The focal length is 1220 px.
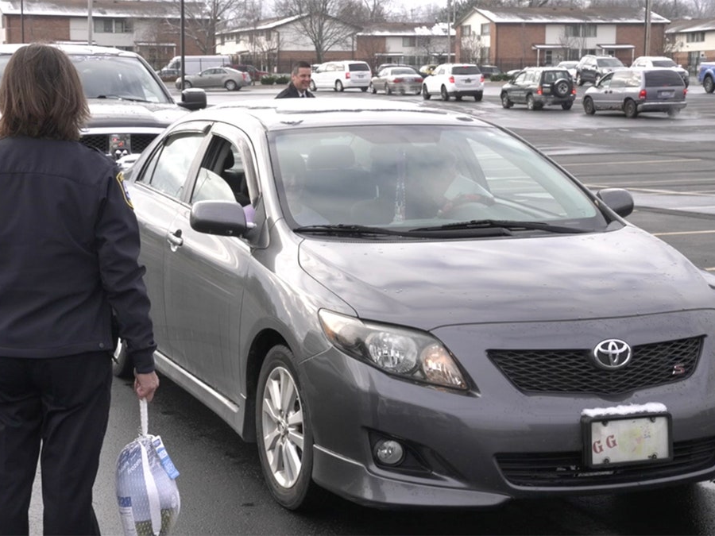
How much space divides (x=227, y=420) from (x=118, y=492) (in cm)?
162

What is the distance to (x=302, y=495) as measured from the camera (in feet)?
15.4

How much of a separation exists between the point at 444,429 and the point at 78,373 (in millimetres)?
1371

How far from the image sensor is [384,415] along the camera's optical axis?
168 inches

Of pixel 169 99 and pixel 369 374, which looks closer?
pixel 369 374

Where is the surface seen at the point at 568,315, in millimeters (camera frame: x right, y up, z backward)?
(767, -174, -4469)

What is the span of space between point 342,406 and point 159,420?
215 cm

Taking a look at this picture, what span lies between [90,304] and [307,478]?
1.47 metres

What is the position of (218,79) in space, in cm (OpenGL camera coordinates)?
(-839, 1134, -7312)

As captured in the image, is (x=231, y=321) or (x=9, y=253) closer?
(x=9, y=253)

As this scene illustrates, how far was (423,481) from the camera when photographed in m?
4.30

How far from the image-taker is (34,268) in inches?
134

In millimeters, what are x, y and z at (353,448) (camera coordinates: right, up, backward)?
(-13, -644, -4354)

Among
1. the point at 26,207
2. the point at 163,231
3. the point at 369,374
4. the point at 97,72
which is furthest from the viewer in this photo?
the point at 97,72

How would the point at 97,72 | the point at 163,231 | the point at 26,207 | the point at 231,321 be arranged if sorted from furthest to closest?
the point at 97,72 → the point at 163,231 → the point at 231,321 → the point at 26,207

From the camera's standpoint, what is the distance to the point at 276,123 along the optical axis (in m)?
5.97

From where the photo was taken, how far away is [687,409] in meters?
4.37

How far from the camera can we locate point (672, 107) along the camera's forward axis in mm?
41257

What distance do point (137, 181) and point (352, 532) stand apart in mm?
3128

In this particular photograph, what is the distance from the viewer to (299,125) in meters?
5.99

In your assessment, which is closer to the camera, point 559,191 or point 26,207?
point 26,207

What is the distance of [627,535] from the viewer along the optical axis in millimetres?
4662

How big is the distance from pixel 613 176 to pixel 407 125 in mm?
15478
